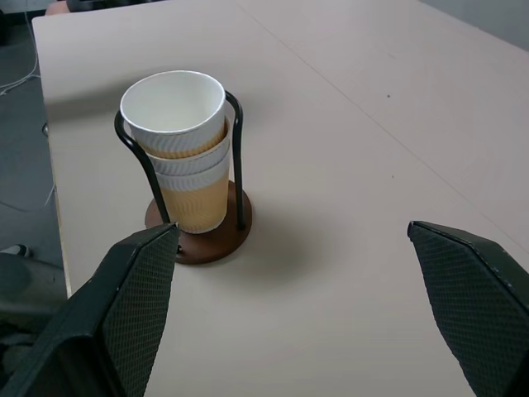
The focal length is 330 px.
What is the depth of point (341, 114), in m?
0.445
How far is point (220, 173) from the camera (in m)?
0.249
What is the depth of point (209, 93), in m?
0.238
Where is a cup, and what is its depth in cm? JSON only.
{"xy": [171, 109], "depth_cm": 24.7}
